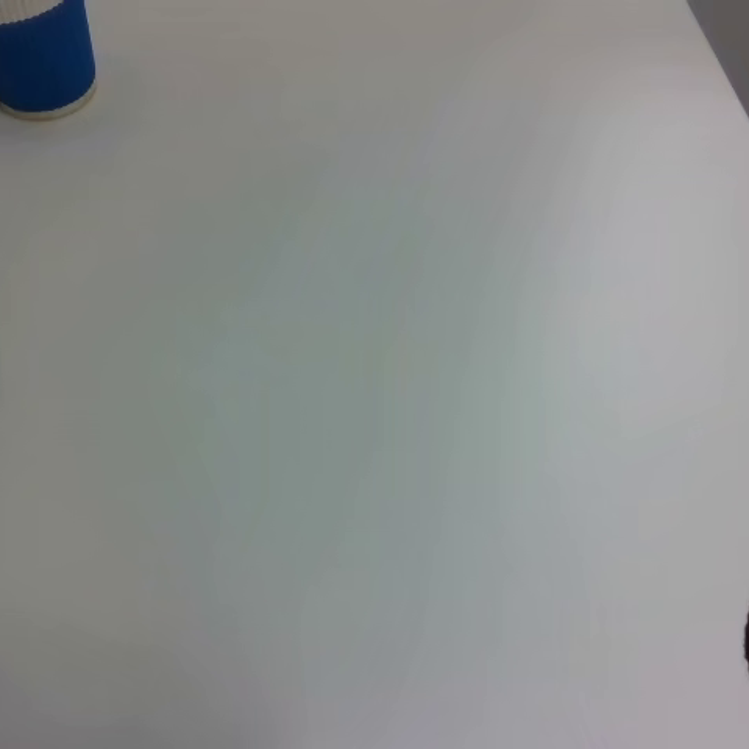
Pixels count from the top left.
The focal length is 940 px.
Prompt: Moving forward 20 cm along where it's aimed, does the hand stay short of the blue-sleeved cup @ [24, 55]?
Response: Yes.

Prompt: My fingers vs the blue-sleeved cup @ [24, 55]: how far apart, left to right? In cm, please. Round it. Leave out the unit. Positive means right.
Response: -16

